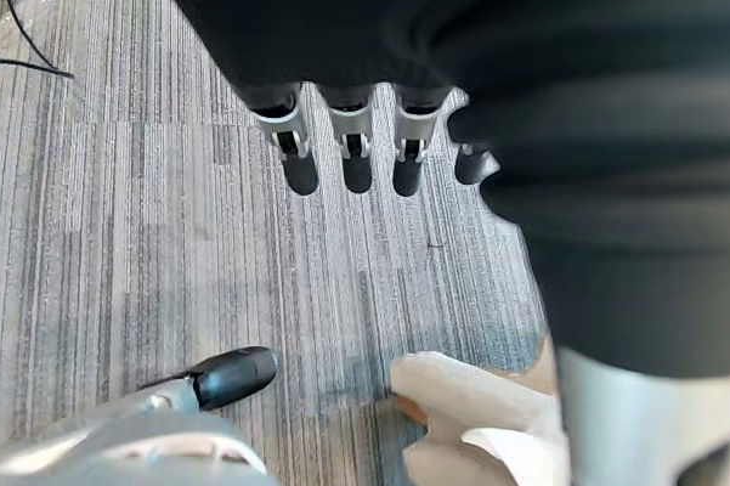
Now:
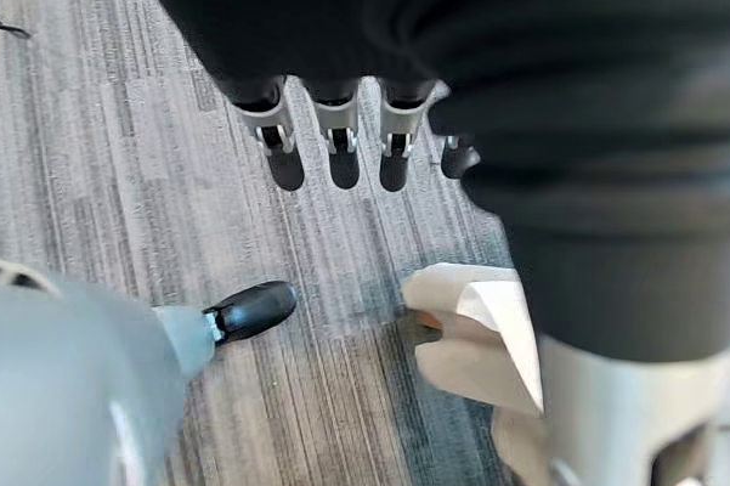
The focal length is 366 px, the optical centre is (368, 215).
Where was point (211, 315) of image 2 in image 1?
[187, 380]
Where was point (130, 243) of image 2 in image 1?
[113, 286]
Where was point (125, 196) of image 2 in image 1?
[119, 236]
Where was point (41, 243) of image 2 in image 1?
[18, 273]
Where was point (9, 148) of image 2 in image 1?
[7, 170]
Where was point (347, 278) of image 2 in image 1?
[332, 352]
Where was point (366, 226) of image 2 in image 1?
[358, 299]
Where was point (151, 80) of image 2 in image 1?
[171, 127]
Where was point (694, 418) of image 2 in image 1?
on the gripper
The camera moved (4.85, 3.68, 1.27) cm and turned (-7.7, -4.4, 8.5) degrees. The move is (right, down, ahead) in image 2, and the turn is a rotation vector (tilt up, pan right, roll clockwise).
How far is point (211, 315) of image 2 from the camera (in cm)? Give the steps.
Same point in image 1: (187, 380)
Lens distortion: small
With the camera's turn undone = (187, 380) rotated by (7.7, 4.4, -8.5) degrees = (249, 340)
Parallax in x = 249 - 211 = 38 px
Pixels from centre = 249 - 368 = -119 px
Depth = (focal length · move right - pixels from centre · move ahead) / parallax = (366 · 4.85 - (-119) · 1.27) / 38 = (1775.1 - (-151.13)) / 38 = 1926.23 / 38 = 50.7 cm
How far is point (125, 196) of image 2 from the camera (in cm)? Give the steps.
Same point in image 1: (119, 236)
Lens distortion: small
With the camera's turn undone = (119, 236) rotated by (7.7, 4.4, -8.5) degrees = (161, 220)
Parallax in x = 161 - 125 = 36 px
Pixels from centre = 161 - 368 = -207 px
Depth = (focal length · move right - pixels from centre · move ahead) / parallax = (366 · 4.85 - (-207) · 1.27) / 36 = (1775.1 - (-262.89)) / 36 = 2037.99 / 36 = 56.6 cm
